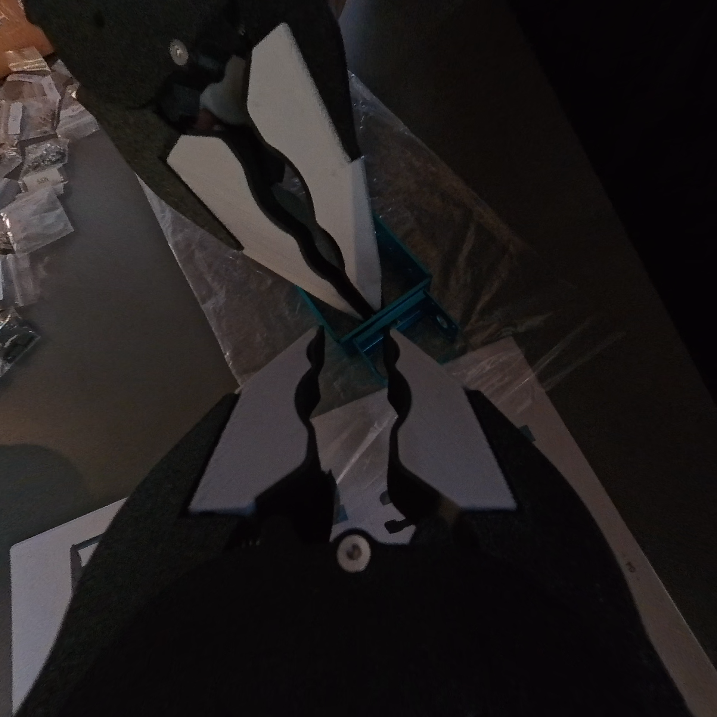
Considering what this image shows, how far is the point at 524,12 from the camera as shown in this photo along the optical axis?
20.6cm

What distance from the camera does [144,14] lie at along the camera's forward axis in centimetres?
9.0

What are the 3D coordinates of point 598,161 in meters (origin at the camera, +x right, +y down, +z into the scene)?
(0.137, -0.112, 0.171)

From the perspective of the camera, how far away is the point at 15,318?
20.2 cm

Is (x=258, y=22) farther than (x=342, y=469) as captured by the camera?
No

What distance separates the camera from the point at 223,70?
0.108 metres

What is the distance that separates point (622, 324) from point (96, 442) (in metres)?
0.288

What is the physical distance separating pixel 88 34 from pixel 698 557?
0.938ft

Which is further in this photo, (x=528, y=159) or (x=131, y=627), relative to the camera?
(x=528, y=159)

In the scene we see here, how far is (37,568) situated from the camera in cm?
15.6

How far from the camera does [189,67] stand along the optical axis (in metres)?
0.098

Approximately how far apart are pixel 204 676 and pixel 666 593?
0.557ft

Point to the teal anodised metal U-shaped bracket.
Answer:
(391, 322)

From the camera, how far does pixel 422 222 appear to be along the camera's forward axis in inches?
7.12

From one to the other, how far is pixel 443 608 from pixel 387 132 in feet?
0.813

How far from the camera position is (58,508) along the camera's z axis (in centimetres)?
16.4

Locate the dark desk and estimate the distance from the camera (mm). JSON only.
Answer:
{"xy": [116, 310], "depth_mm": 195}

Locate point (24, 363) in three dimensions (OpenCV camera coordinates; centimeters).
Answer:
(-21.5, 0.3, 19.4)

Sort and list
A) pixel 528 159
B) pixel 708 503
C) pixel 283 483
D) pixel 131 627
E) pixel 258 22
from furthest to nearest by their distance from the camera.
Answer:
pixel 528 159, pixel 708 503, pixel 258 22, pixel 283 483, pixel 131 627
